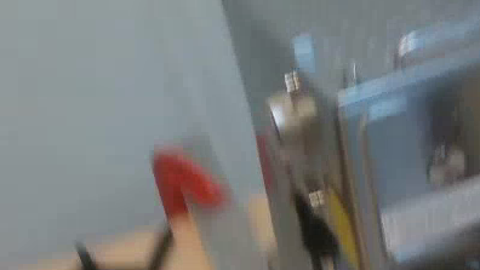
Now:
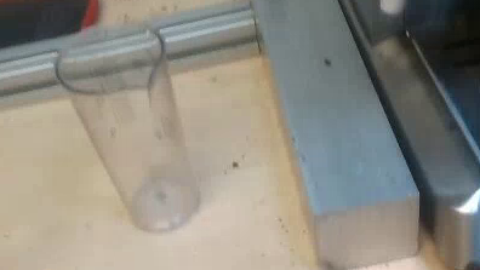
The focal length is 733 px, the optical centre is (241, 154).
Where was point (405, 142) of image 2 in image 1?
out of view
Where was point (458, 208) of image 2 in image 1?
out of view
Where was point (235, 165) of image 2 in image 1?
out of view
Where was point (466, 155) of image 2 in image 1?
out of view
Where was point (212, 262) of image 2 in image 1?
out of view
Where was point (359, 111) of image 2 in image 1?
out of view
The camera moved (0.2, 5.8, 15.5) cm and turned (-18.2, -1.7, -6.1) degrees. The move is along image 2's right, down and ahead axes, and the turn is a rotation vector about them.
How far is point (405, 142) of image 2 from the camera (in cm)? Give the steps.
Same point in image 1: out of view, so can't triangulate
Depth by eye ≈ 36.8 cm
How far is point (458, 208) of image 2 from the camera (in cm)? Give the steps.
Same point in image 1: out of view, so can't triangulate
Depth by eye ≈ 33.3 cm
